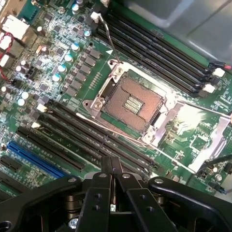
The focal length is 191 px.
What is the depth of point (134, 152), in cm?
22.2
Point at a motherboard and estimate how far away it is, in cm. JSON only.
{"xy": [52, 63], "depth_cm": 22.3}
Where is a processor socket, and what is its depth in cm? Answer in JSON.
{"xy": [131, 101], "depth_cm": 22.4}
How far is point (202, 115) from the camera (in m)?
0.223
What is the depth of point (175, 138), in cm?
22.5
